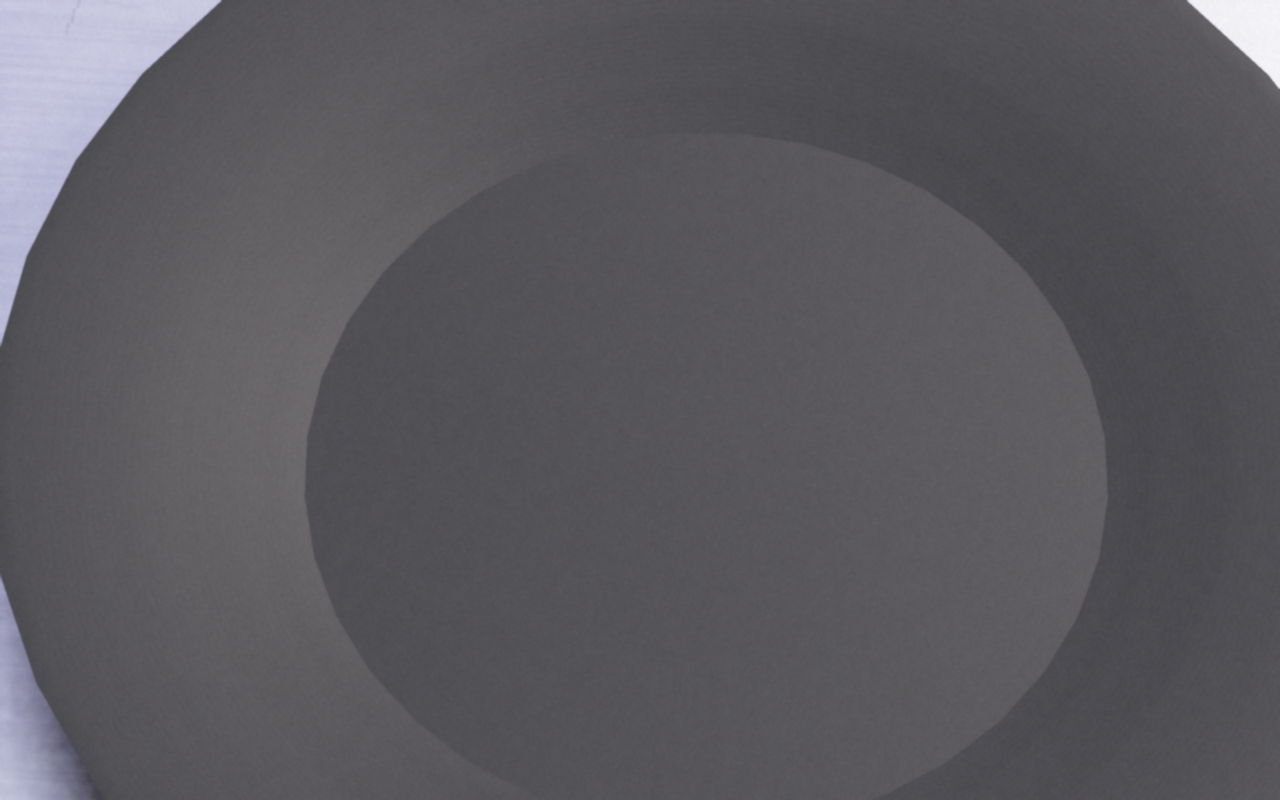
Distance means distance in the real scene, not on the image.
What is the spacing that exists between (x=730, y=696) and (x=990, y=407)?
0.196 feet

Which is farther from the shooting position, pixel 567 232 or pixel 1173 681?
pixel 567 232

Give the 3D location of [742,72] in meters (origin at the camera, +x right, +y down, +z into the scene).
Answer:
(0.015, -0.049, 0.711)

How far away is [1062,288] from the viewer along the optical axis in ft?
2.277

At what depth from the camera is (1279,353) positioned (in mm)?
678

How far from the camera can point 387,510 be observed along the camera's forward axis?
677 mm

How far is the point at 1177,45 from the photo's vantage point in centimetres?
70.1

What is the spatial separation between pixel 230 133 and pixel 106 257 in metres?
0.028

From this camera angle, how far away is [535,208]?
0.703 meters

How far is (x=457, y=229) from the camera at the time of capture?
701 mm

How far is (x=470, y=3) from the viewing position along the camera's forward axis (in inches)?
27.95

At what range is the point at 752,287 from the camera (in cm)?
69.5

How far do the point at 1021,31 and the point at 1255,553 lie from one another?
0.302ft

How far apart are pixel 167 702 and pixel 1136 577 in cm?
13.6

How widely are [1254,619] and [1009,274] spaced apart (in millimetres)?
70

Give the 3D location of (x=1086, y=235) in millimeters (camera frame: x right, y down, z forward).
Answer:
(65, -24, 695)

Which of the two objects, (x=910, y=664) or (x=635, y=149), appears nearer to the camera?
(x=910, y=664)

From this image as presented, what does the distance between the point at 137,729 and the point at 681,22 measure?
0.466 ft

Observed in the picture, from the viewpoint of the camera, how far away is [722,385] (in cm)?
68.7

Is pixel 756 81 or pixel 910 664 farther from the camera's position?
pixel 756 81

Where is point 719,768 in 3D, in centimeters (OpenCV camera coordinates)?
(1.1, 5.1, 65.6)
